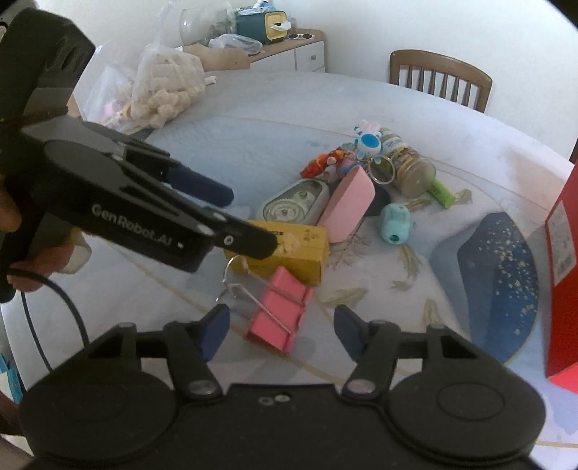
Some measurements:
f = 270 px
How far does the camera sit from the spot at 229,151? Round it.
34 centimetres.
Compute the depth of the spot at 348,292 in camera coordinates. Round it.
19 centimetres.
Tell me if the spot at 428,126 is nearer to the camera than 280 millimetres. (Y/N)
N.
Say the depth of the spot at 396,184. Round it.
25 centimetres.
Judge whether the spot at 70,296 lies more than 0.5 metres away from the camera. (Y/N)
N.
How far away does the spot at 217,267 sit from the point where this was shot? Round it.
22 centimetres.
